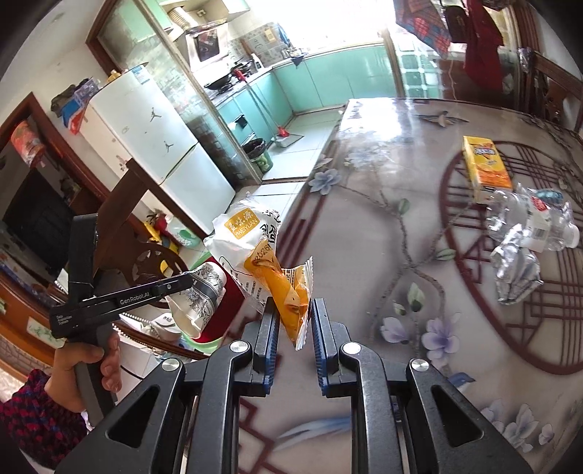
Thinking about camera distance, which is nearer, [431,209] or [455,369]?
[455,369]

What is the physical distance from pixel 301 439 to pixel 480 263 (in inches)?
10.96

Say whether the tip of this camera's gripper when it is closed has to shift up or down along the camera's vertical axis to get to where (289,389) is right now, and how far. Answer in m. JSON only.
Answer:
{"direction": "down", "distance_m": 0.119}

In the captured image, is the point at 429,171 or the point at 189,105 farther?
the point at 189,105

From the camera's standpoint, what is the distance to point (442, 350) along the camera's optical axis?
6.66 inches

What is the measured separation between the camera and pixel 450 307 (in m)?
0.188

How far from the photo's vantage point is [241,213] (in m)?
0.139

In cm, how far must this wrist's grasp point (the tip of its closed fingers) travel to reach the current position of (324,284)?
14.5

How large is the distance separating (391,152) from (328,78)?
7.753ft

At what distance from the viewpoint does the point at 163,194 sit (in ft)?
1.728

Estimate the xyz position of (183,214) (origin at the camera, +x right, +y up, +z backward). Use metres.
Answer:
(-0.302, 0.089, -0.572)

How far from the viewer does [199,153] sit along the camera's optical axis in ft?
5.020

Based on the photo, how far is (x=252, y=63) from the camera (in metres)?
2.039

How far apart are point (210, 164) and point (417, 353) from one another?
1.826 m

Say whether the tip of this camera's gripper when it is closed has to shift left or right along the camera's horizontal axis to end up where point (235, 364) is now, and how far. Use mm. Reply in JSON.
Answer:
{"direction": "left", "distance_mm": 21}

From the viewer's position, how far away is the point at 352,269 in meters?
0.265

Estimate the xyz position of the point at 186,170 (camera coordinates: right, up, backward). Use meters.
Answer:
(-0.779, 0.555, -1.451)

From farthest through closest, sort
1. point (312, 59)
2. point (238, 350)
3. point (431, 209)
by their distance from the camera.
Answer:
point (312, 59) > point (431, 209) > point (238, 350)

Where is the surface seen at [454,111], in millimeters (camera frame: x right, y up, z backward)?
(397, 328, -366)

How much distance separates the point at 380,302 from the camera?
228 millimetres

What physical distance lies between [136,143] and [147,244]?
107.4 centimetres

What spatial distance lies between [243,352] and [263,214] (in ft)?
0.298

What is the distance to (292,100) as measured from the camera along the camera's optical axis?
238.5 cm

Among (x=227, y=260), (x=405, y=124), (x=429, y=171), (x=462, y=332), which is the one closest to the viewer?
(x=227, y=260)

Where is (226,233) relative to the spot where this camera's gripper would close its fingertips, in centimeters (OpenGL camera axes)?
(-4.1, 4.4, -0.5)

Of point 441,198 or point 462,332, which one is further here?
point 441,198

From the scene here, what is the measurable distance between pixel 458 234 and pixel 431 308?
0.105 meters
